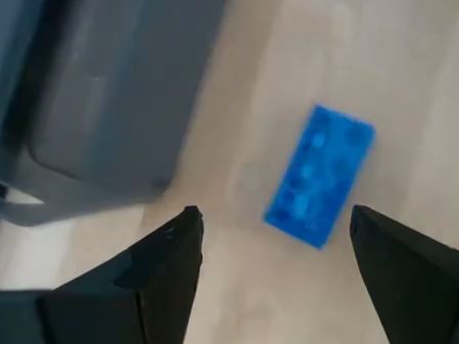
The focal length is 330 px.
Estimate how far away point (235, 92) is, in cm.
19.4
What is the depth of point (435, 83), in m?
0.164
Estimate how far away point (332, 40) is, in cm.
18.1
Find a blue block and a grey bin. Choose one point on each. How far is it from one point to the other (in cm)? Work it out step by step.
Blue block: pixel (320, 175), depth ≈ 15.5 cm
Grey bin: pixel (103, 85), depth ≈ 21.9 cm
Difference in the image plane ≈ 14.3 cm
Depth difference = 21.9 - 15.5 = 6.4 cm
Total distance = √(difference in the image plane² + depth difference²) = √(14.3² + 6.4²) = 15.7 cm
